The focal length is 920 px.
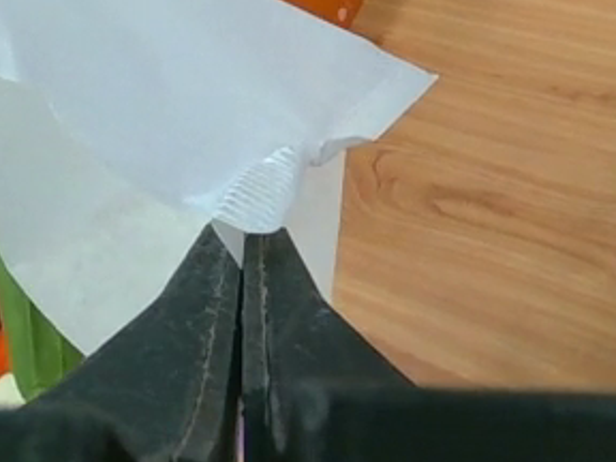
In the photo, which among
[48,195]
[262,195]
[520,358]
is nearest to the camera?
[262,195]

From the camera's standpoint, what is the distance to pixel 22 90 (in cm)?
16.1

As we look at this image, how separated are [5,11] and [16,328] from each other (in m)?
0.391

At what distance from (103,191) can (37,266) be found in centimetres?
2.2

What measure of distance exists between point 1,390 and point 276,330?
0.502 m

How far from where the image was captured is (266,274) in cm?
11.3

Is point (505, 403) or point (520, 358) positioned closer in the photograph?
point (505, 403)

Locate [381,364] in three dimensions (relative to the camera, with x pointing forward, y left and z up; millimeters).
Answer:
(87, -7, -12)

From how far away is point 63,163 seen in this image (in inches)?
6.46

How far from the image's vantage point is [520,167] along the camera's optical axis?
1.702 feet

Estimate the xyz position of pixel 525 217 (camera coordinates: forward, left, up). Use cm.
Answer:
(51.1, -11.7, 0.9)

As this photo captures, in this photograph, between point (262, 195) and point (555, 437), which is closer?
point (555, 437)

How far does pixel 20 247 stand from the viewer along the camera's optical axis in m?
0.172

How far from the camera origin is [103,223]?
6.53 inches

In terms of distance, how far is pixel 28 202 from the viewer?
169mm

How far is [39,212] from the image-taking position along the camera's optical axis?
6.64 inches

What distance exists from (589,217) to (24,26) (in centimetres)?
39.3

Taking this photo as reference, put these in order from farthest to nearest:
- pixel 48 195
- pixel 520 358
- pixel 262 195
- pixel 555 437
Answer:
pixel 520 358 > pixel 48 195 > pixel 262 195 > pixel 555 437

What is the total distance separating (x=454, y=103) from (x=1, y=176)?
0.408m

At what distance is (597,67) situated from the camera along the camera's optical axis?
1.690 feet

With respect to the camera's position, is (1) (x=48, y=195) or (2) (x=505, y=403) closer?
(2) (x=505, y=403)

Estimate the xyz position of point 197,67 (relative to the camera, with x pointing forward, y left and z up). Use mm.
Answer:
(153, 19, 28)

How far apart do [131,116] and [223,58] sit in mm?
19
